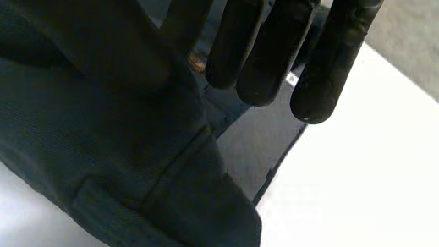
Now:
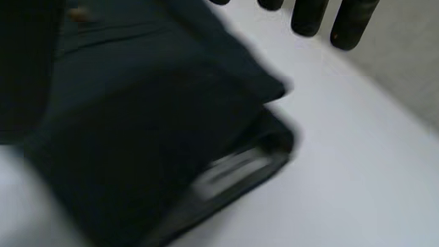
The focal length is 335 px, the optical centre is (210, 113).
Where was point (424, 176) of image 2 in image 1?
out of view
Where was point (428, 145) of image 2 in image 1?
out of view
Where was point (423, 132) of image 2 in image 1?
out of view
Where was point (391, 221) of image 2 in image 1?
out of view
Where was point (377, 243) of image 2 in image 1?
out of view
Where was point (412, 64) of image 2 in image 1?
out of view
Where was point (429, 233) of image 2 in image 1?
out of view
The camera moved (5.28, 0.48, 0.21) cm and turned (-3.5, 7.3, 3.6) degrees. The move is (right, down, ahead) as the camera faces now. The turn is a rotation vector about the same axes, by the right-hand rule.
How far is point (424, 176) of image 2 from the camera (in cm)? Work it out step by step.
Same point in image 1: out of view, so can't triangulate
Estimated depth ≈ 42.9 cm
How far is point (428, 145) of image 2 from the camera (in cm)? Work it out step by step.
Same point in image 1: out of view, so can't triangulate
Estimated depth ≈ 52.7 cm
